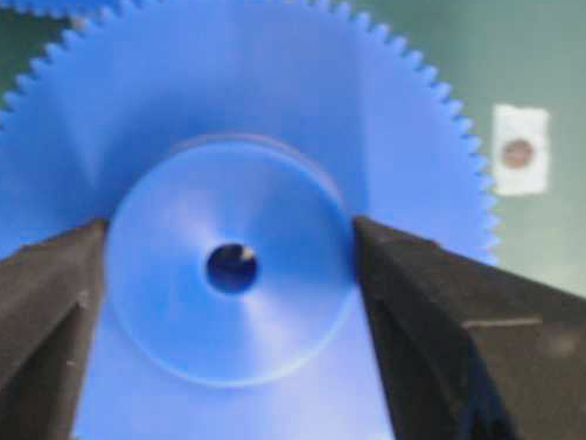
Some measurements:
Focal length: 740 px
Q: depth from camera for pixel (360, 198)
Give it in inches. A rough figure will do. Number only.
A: 7
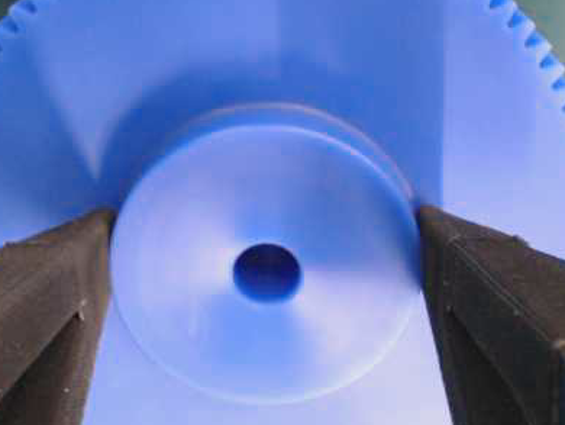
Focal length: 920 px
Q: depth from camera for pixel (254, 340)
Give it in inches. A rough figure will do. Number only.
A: 7
